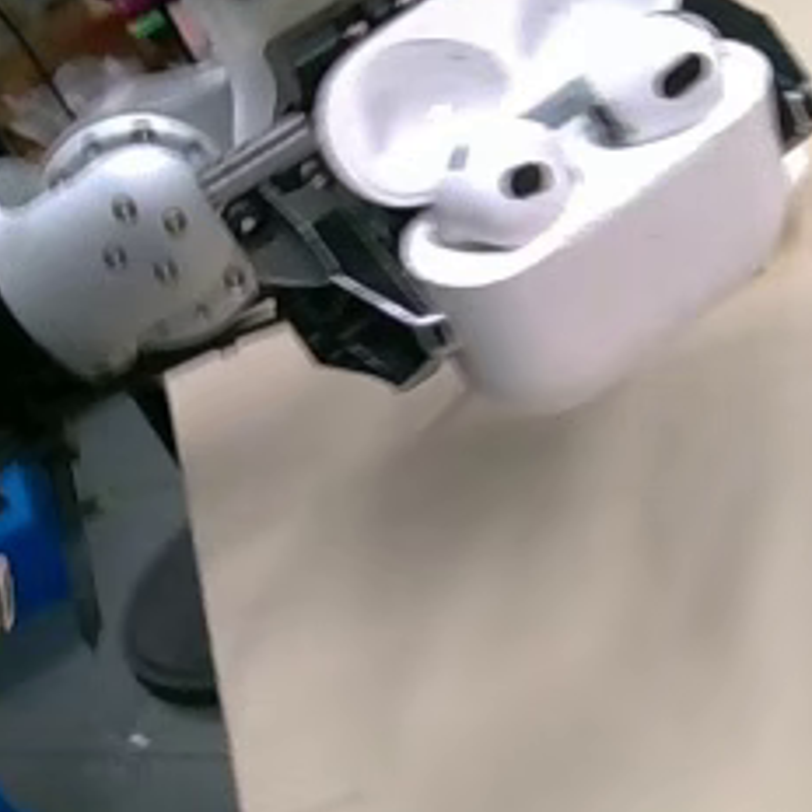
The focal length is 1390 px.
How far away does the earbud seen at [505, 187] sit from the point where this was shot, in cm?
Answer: Around 17.6 centimetres
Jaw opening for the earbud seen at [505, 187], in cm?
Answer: Around 1.5 centimetres
